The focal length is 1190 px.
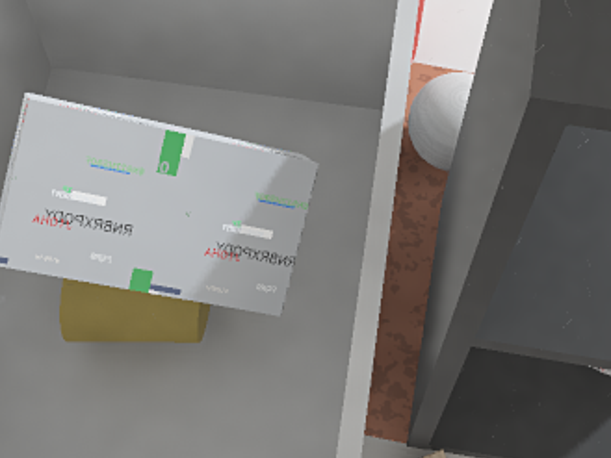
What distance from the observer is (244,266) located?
672 millimetres

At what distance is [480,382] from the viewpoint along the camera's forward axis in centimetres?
73.9

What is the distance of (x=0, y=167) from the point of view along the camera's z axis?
29.79 inches

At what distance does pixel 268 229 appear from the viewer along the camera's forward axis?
0.67 metres

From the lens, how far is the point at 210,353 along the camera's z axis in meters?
0.76

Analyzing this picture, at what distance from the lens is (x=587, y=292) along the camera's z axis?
20.98 inches

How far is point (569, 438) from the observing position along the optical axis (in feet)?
2.38

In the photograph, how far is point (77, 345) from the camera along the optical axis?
29.85 inches
